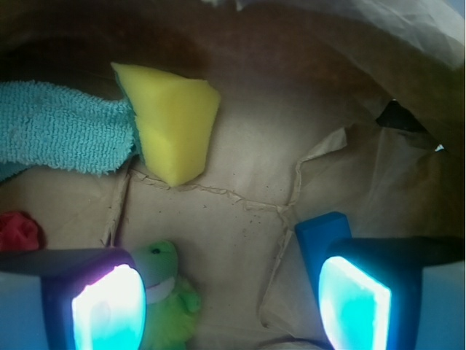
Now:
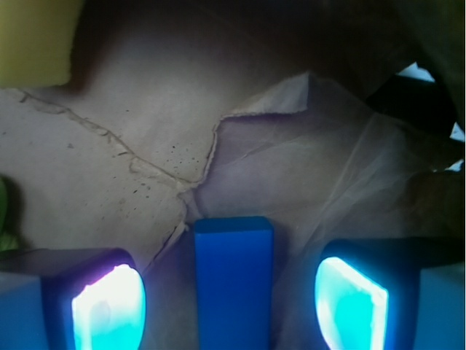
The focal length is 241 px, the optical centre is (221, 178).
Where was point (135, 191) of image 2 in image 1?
[250, 221]
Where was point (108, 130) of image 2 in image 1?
[226, 189]
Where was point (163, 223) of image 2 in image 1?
[274, 236]
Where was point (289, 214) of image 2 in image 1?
[351, 205]
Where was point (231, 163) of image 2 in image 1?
[305, 185]
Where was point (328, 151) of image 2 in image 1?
[362, 158]
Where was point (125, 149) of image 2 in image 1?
[239, 197]
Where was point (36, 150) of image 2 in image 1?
[184, 215]
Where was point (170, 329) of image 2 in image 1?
[298, 305]
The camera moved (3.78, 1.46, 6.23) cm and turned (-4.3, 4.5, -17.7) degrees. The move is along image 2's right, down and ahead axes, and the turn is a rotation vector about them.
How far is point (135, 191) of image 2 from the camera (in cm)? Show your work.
Match in image 1: (250, 221)
Lens distortion: small
Without the rotation = (250, 221) rotated by (4.3, -4.5, 17.7) degrees = (220, 206)
Shift in x = 220 - 135 = 85 px
Pixels from centre = 220 - 221 = -1 px
Depth = (focal length * move right - pixels from centre * move ahead) / shift = (241 * 3.78 - (-1) * 6.23) / 85 = (910.98 - (-6.23)) / 85 = 917.21 / 85 = 10.8 cm
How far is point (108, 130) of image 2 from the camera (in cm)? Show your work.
Match in image 1: (226, 189)
Lens distortion: small
Without the rotation = (226, 189) rotated by (4.3, -4.5, 17.7) degrees = (207, 169)
Shift in x = 207 - 108 = 99 px
Pixels from centre = 207 - 221 = -14 px
Depth = (focal length * move right - pixels from centre * move ahead) / shift = (241 * 3.78 - (-14) * 6.23) / 99 = (910.98 - (-87.22)) / 99 = 998.2 / 99 = 10.1 cm
